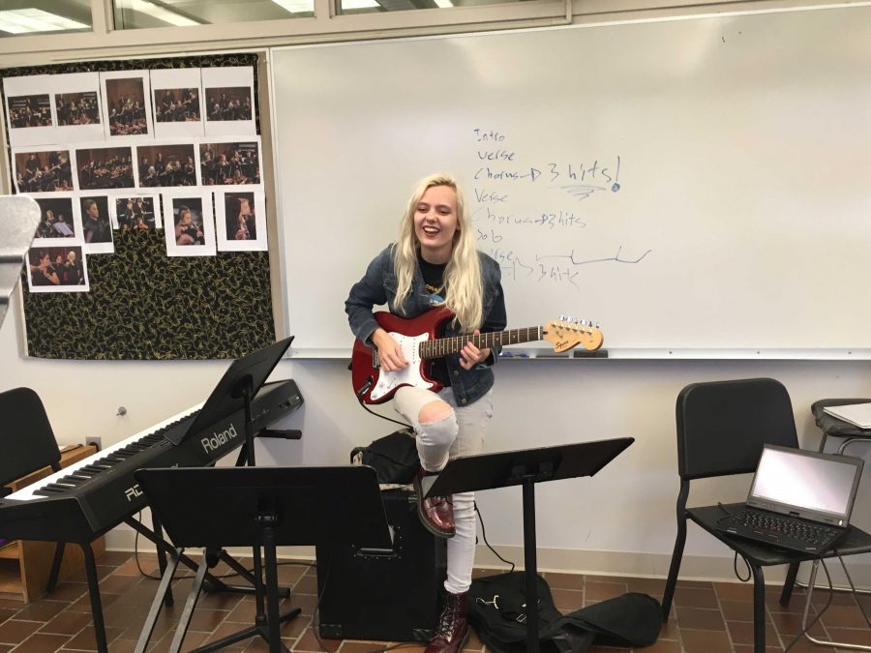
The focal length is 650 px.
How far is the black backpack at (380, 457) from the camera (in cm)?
235.9
